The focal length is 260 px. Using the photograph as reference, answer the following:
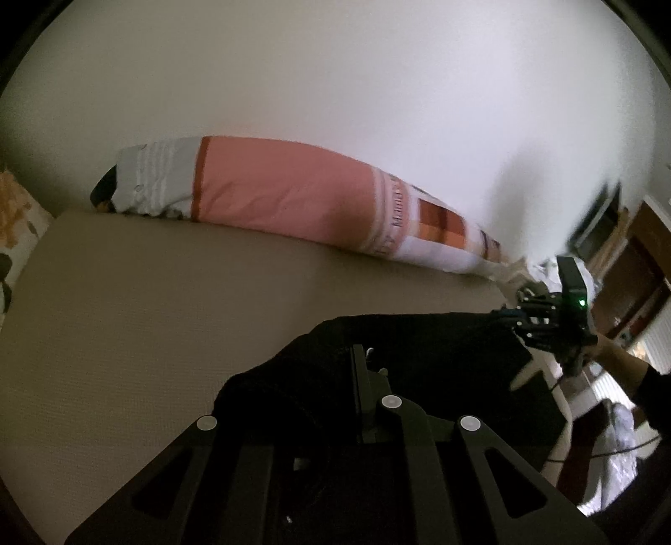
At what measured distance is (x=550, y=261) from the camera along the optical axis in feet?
3.482

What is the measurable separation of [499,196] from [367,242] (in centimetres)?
49.1

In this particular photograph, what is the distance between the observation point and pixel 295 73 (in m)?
0.296

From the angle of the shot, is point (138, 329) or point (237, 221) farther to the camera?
point (237, 221)

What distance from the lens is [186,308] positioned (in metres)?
0.253

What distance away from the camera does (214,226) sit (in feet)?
1.193

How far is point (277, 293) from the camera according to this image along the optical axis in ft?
1.102

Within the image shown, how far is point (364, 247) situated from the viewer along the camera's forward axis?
471 millimetres

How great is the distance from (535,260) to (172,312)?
4.765ft

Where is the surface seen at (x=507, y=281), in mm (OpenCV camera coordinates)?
(753, -4, 963)

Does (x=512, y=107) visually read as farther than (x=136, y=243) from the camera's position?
Yes

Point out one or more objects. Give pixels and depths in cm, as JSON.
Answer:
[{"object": "tan bed", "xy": [147, 315], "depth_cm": 22.1}]

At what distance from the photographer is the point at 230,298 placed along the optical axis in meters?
0.293

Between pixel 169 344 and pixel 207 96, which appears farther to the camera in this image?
pixel 207 96

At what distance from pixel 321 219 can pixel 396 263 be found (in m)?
0.218

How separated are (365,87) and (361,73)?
28mm

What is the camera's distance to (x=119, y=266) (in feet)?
0.768

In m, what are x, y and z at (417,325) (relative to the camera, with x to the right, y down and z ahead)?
(0.085, 0.046, 0.262)
